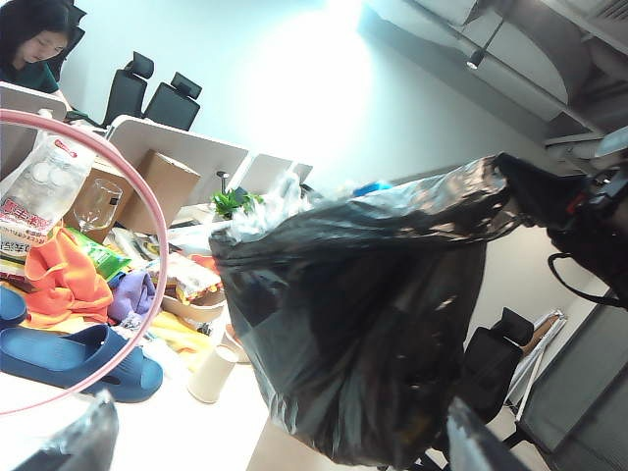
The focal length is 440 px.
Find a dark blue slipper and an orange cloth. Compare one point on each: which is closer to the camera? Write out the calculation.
Dark blue slipper: pixel (12, 303), depth ~ 74.6 cm
Orange cloth: pixel (71, 289), depth ~ 85.1 cm
Comparison: 74.6 < 85.1
Answer: dark blue slipper
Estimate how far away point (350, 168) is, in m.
5.007
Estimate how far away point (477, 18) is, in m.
3.646
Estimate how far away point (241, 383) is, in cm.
102.1
